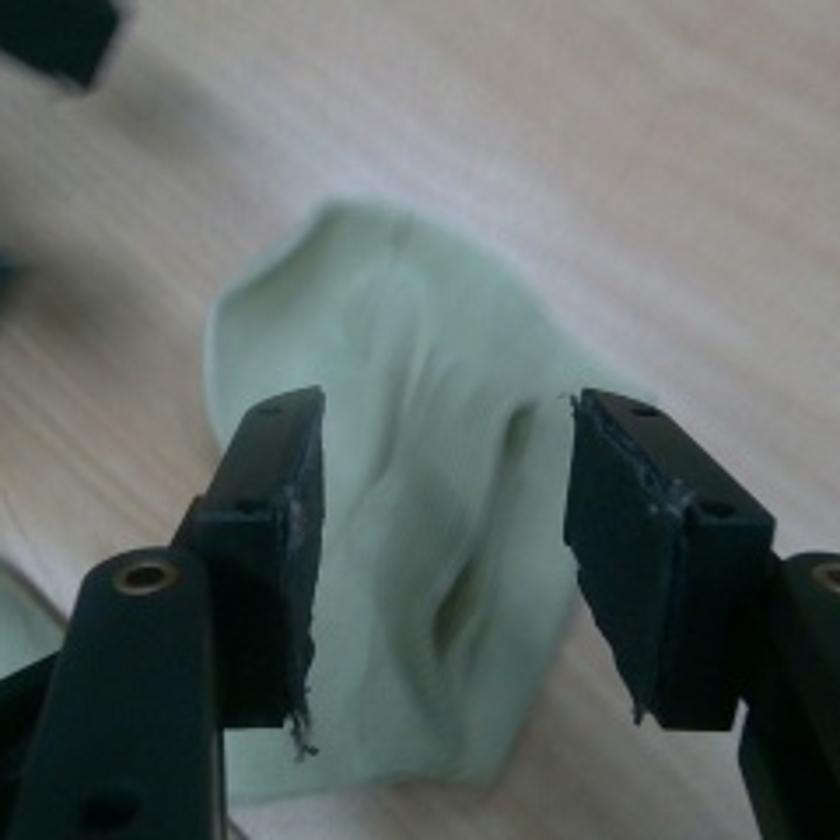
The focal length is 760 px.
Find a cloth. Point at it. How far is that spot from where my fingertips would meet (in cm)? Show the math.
Where the fingertips would meet: at (433, 463), depth ~ 11.2 cm
Cloth: at (376, 313), depth ~ 17.2 cm
Forward = object depth - fingertip depth = 17.2 - 11.2 = 6.0 cm
Right of the fingertips ~ -0.8 cm
Down from the fingertips ~ -3.0 cm
Distance = sqrt(forward**2 + right**2 + down**2) = sqrt(6.0**2 + (-0.8)**2 + (-3.0)**2) = 6.8 cm
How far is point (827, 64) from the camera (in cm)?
19.2
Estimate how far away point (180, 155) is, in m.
0.192
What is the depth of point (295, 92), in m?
0.198
